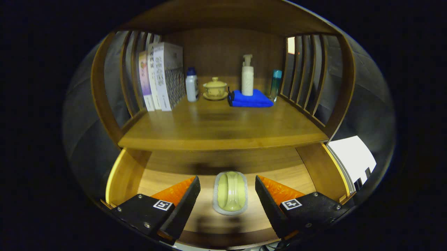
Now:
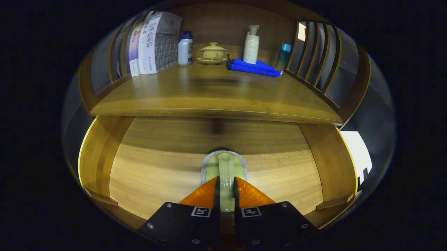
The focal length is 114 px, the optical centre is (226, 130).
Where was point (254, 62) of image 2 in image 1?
[251, 93]
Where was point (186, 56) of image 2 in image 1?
[193, 94]
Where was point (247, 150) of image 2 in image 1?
[249, 170]
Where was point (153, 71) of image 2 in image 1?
[168, 109]
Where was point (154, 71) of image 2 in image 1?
[169, 109]
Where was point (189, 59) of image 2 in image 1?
[196, 96]
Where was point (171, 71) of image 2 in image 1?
[182, 108]
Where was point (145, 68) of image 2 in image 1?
[160, 105]
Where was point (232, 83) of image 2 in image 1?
[234, 120]
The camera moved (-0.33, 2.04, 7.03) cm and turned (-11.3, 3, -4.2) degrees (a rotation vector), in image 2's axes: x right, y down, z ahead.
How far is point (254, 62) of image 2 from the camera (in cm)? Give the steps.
Same point in image 1: (251, 93)
Lens distortion: too large to triangulate
Estimated depth ≈ 28.5 cm
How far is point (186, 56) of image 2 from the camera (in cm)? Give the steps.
Same point in image 1: (193, 94)
Lens distortion: too large to triangulate
Estimated depth ≈ 23.5 cm
